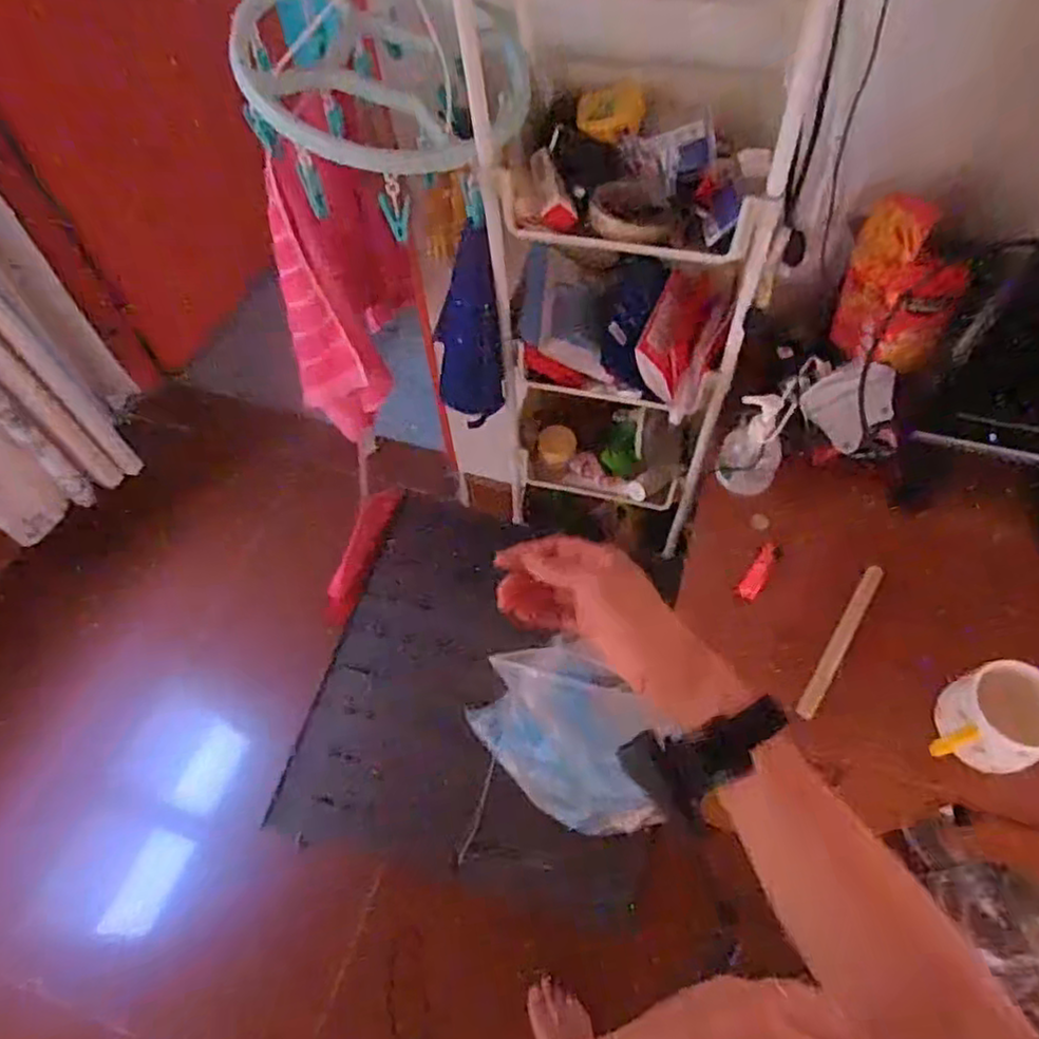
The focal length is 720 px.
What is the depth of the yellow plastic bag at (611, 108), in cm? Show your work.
Opposite edges: (576, 112), (647, 112)
True size ≈ 7.7 cm
Size in pixels = 647 - 576 = 71 px
Distance from the camera = focal length · true size / size in pixels = 720 · 7.7 / 71 = 78.1 cm
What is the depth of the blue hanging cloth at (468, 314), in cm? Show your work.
Opposite edges: (463, 230), (480, 426)
True size ≈ 25.1 cm
Size in pixels = √((480 - 463)² + (426 - 230)²) = 197 px
Distance from the camera = focal length · true size / size in pixels = 720 · 25.1 / 197 = 91.7 cm
